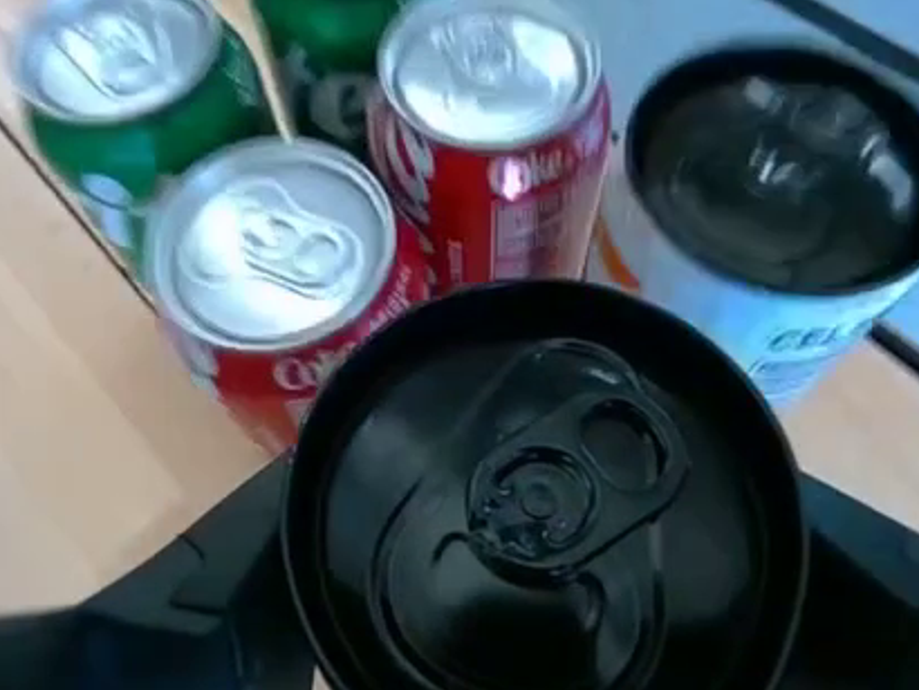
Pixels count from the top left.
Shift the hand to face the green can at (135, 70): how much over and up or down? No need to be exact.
left by 9 centimetres / up by 6 centimetres
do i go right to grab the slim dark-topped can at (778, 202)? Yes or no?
yes
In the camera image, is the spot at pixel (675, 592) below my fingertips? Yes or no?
yes
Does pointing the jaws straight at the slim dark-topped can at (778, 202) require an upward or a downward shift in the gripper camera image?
up
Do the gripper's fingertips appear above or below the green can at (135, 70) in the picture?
below
